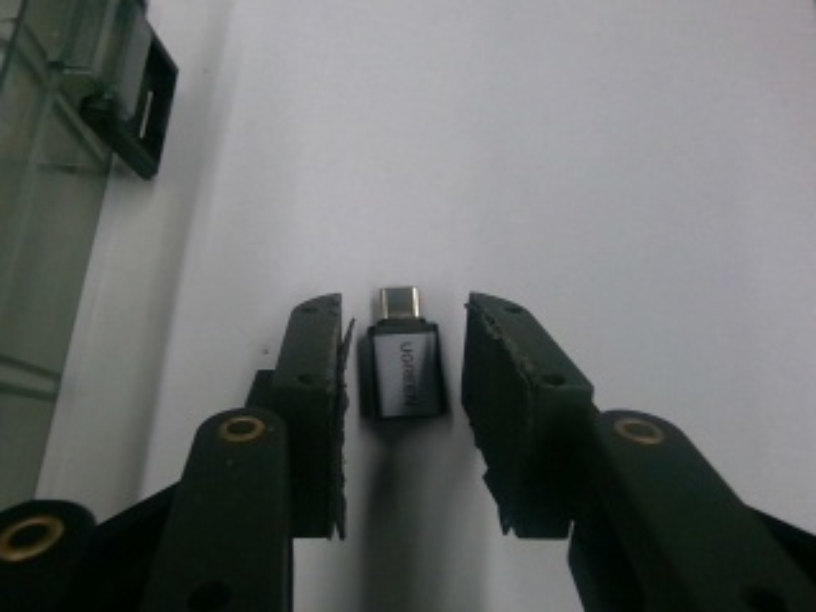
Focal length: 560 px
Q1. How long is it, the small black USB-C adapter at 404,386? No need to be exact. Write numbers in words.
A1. Three centimetres.

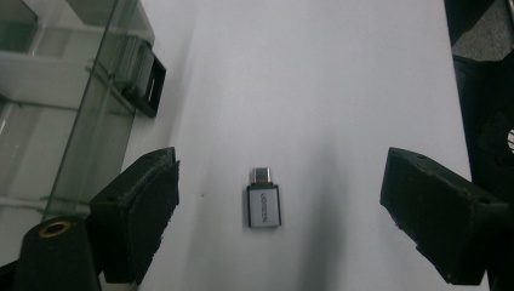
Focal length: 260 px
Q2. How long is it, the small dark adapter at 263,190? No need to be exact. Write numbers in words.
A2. Three centimetres.

